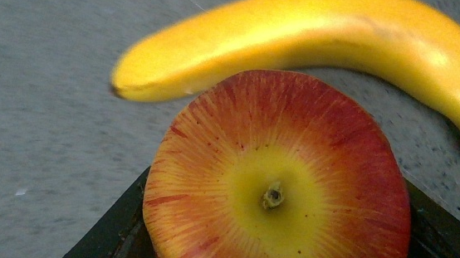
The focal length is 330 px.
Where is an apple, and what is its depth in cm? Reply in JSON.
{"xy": [276, 194], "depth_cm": 6.9}
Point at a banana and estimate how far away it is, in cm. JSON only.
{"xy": [377, 31], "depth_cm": 14.9}
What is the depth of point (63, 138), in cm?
19.7
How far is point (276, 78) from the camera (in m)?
0.076
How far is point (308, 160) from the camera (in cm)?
6.9
